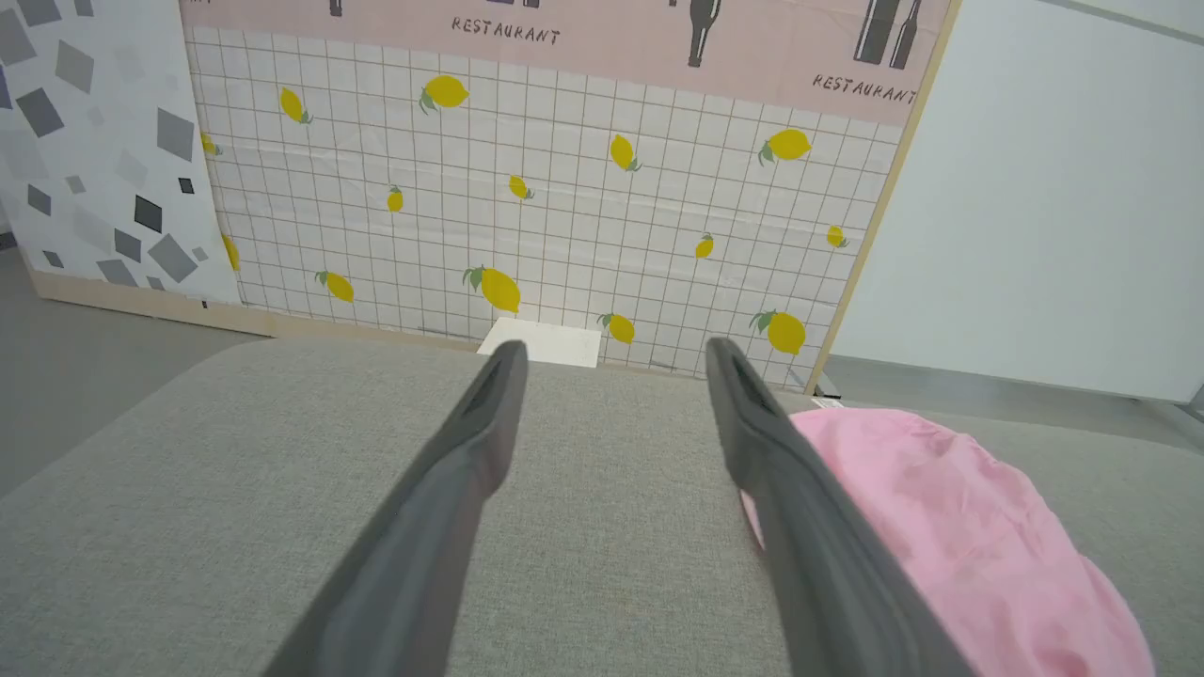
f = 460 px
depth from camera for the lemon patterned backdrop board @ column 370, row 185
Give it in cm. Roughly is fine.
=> 84 cm.
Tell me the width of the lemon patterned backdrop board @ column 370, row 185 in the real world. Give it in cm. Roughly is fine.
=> 45 cm.
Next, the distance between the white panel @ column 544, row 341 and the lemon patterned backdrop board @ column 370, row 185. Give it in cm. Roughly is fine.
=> 43 cm.
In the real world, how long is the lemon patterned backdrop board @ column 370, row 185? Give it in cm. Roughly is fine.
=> 121 cm.
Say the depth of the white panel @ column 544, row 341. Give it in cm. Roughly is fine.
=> 88 cm.
